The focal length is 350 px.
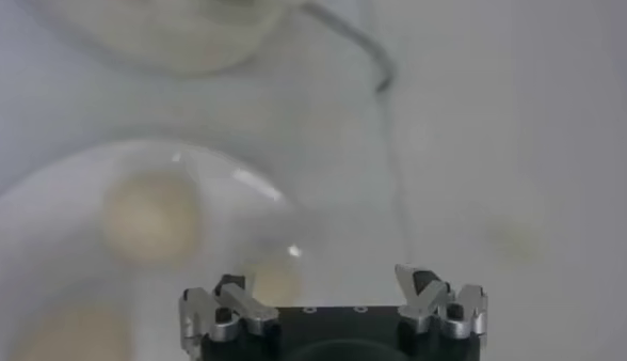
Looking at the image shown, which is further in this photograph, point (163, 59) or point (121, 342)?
point (163, 59)

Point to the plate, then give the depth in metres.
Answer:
(30, 205), 0.263 metres

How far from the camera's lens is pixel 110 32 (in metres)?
0.341

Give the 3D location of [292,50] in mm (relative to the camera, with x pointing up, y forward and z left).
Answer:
(173, 477, 28)

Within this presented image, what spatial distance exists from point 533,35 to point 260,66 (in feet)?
1.000

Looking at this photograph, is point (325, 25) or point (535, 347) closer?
point (535, 347)

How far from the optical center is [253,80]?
0.430 m

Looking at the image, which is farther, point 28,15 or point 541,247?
point 541,247

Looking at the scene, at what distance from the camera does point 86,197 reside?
0.949ft

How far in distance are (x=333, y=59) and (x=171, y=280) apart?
14.53 inches

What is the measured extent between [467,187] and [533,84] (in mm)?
134

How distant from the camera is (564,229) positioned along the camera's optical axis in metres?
0.349

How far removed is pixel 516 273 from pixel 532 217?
2.63 inches

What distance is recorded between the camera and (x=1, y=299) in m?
0.245

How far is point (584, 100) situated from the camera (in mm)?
336

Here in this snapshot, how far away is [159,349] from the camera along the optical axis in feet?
0.974

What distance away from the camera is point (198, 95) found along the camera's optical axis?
15.16 inches

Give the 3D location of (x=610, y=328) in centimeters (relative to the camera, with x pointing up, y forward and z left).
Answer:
(-13.6, 31.8, -27.4)

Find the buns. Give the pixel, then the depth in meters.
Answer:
[151, 217], 0.318 meters
